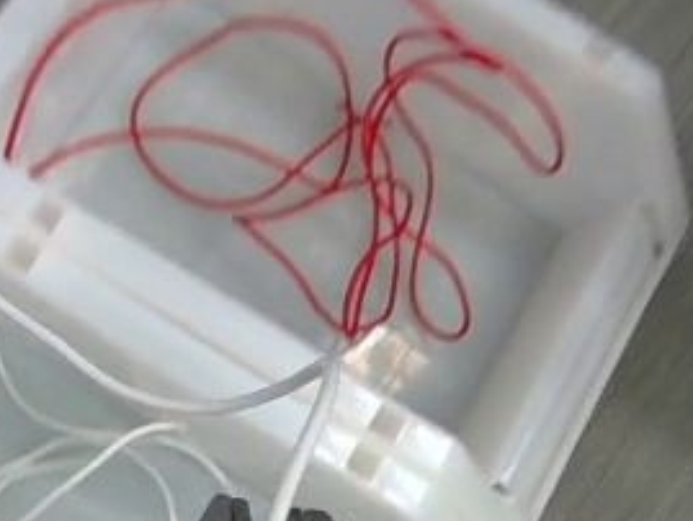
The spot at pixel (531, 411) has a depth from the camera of 29.5 cm.
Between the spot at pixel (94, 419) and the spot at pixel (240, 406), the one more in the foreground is the spot at pixel (240, 406).
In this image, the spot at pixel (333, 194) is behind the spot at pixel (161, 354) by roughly 10.0 cm.
